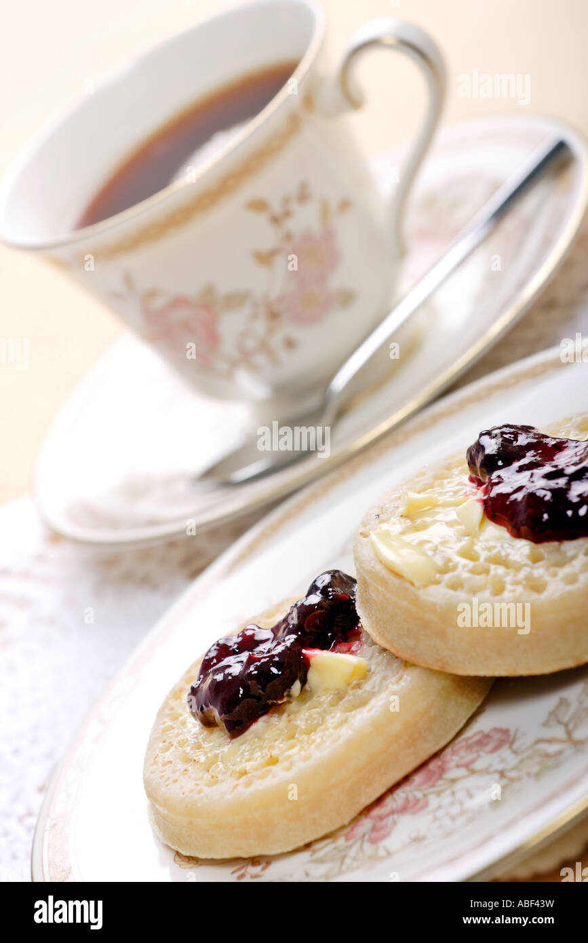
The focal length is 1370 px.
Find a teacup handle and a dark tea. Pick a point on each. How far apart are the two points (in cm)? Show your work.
Teacup handle: at (355, 96), depth ≈ 33.7 cm
Dark tea: at (185, 142), depth ≈ 36.0 cm
Offset across the image ≈ 4.4 cm
Depth offset = 36.0 - 33.7 = 2.3 cm
Distance = √(offset across the image² + depth offset²) = √(4.4² + 2.3²) = 5.0 cm
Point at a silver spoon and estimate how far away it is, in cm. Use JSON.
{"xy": [398, 316], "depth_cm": 34.2}
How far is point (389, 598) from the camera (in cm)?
24.8
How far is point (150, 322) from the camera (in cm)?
33.9
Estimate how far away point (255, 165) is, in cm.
32.0
